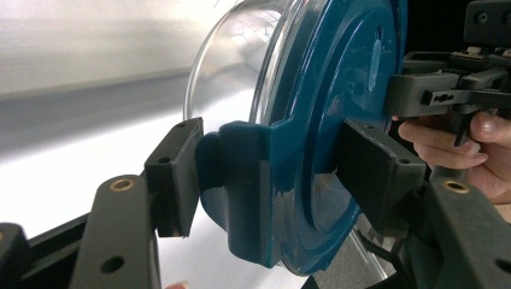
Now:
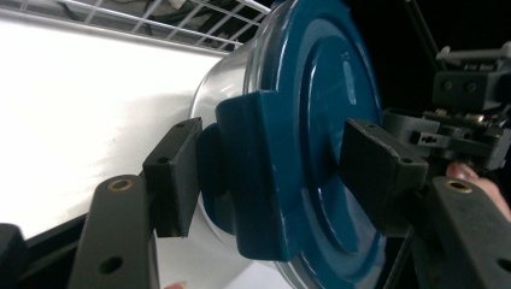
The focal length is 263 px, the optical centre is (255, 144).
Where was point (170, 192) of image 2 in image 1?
on the gripper
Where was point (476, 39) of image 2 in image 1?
out of view
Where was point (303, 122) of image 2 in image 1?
moved
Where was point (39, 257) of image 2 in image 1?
on the gripper
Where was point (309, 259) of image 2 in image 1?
on the gripper
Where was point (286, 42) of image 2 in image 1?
moved
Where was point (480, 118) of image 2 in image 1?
out of view
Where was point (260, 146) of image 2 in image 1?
moved
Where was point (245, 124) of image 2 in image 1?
moved
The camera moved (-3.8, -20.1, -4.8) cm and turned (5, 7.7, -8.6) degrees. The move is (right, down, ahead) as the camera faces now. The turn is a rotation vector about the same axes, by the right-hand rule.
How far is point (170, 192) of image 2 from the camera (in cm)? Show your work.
In image 1: it moves with the camera, so can't triangulate
Depth by eye ≈ 7.6 cm
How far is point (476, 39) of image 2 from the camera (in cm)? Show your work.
In image 1: out of view, so can't triangulate
Depth by eye ≈ 96.4 cm
